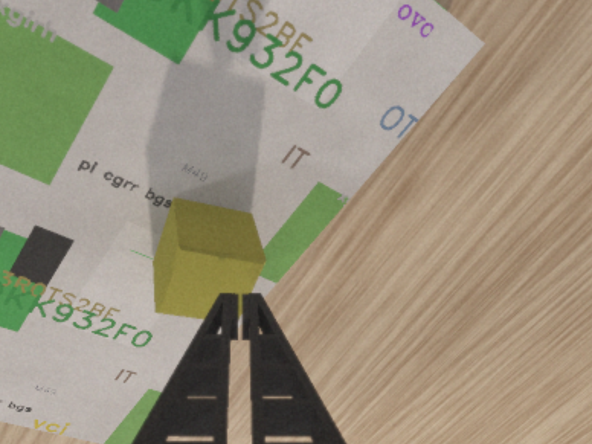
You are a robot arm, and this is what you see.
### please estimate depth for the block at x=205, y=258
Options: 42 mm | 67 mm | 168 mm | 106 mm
168 mm

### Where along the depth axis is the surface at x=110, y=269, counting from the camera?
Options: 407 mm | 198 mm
198 mm

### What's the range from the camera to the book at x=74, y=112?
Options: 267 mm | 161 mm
161 mm

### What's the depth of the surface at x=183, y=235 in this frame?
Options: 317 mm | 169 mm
169 mm

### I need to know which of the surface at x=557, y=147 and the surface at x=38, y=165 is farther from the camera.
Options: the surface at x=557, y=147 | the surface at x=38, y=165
the surface at x=557, y=147

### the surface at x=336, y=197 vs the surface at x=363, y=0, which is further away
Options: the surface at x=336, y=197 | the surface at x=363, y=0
the surface at x=336, y=197

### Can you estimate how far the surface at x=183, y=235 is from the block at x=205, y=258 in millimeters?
10 mm

